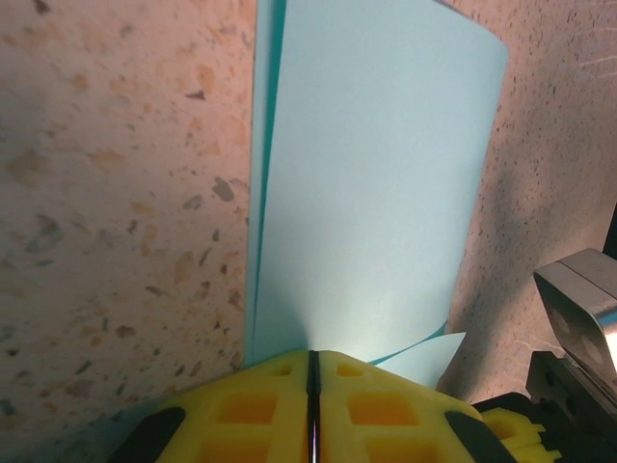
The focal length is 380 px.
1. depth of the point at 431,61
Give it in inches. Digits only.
4.0
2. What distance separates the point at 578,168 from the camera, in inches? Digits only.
10.5
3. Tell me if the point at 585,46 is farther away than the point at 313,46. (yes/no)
Yes
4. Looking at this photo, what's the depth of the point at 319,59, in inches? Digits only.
2.9
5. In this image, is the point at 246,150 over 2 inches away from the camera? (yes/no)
Yes
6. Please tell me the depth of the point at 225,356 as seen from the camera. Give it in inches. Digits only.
3.0
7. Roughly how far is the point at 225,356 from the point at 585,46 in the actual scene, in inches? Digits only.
9.7
